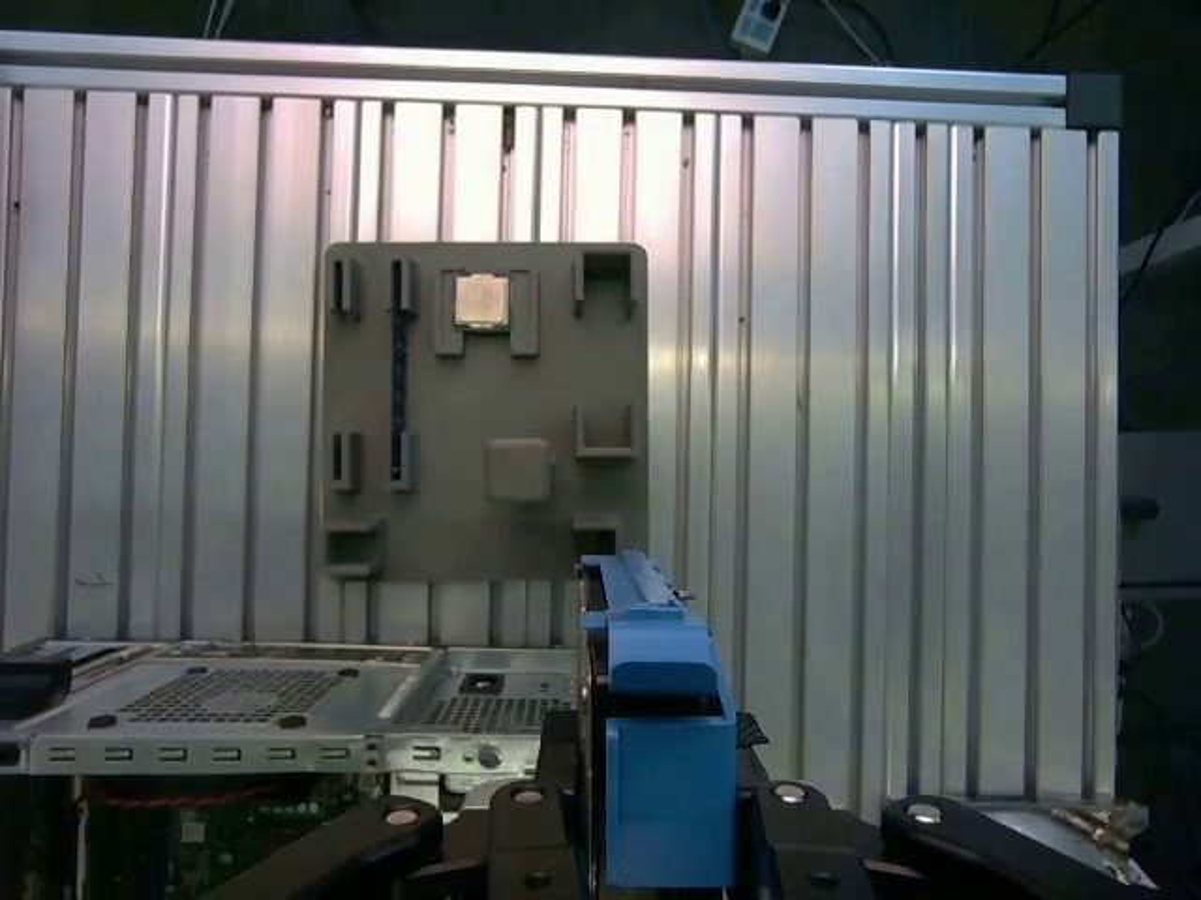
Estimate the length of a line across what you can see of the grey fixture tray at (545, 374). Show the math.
Real span ≈ 21.7 cm
Edges: (479, 242), (479, 580)
Apparent span = 580 - 242 = 338 px
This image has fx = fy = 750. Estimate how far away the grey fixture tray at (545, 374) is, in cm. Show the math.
Depth = focal length * real span / apparent span = 750 * 21.7 / 338 = 48.2 cm
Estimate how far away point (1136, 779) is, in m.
1.329
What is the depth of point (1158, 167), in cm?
138.8
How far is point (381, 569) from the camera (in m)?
0.472
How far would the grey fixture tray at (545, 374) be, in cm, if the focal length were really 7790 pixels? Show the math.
Depth = focal length * real span / apparent span = 7790 * 21.7 / 338 = 500.1 cm
